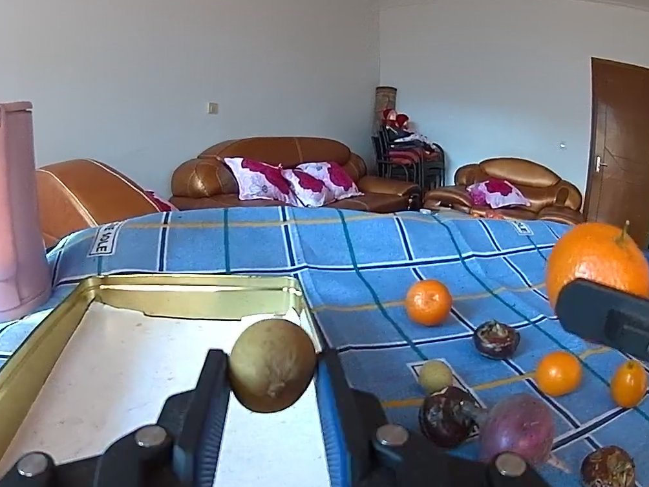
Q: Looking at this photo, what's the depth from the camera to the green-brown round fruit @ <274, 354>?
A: 0.11m.
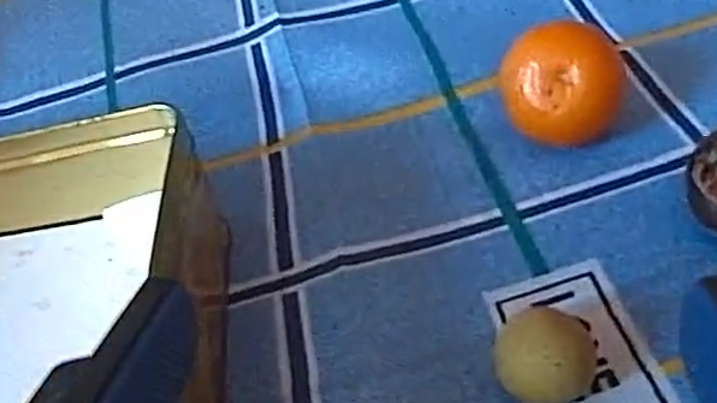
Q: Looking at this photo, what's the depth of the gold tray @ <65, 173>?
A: 0.25m.
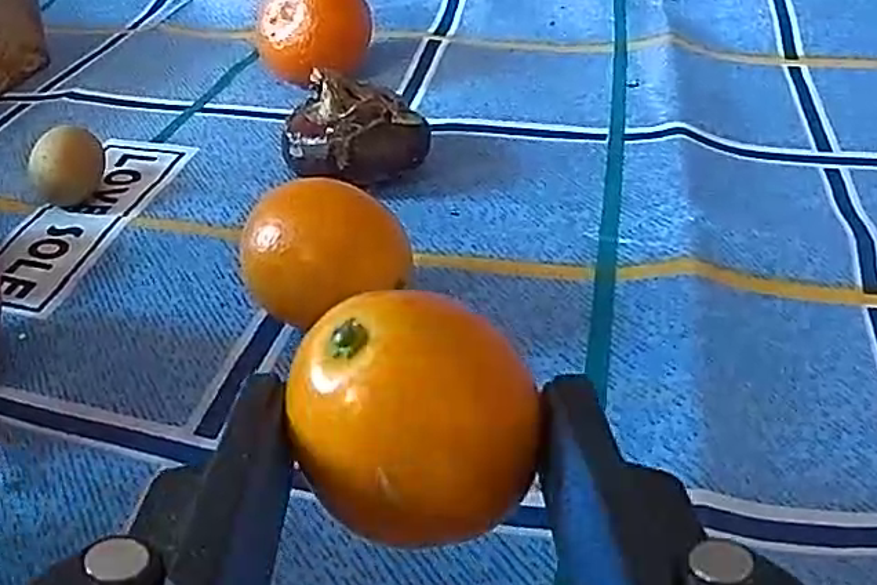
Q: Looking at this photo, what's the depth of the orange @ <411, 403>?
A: 0.10m.
